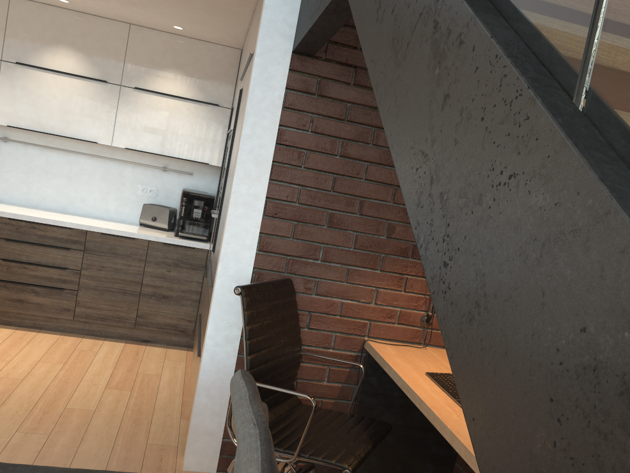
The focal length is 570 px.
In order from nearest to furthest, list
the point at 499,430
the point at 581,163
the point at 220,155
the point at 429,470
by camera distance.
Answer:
the point at 581,163 → the point at 499,430 → the point at 429,470 → the point at 220,155

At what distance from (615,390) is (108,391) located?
344 cm

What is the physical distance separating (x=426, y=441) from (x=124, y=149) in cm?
327

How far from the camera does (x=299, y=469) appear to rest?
2160 mm

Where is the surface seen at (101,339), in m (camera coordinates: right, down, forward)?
(-1.62, 0.78, 4.31)

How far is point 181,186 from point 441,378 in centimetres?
320

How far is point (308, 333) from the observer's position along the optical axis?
272cm

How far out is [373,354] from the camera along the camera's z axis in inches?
103

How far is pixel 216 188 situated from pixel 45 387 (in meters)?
2.19

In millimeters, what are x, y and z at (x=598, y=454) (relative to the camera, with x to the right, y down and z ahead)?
(194, 149, 389)

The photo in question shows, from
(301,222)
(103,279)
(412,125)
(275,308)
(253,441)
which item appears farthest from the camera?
(103,279)

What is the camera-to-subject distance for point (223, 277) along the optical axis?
2605 millimetres

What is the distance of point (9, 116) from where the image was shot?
4.24 m

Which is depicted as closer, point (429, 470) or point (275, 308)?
point (275, 308)

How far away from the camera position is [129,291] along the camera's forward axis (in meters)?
4.30

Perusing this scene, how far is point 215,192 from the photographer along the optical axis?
16.1 feet

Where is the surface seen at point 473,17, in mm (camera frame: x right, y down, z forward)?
(197, -273, 707)

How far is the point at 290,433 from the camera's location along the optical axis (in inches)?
89.8

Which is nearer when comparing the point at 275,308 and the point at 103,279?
the point at 275,308

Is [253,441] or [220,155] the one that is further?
[220,155]

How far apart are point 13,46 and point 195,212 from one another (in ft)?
5.91

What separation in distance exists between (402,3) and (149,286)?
3692mm

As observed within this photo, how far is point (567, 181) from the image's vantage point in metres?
0.47
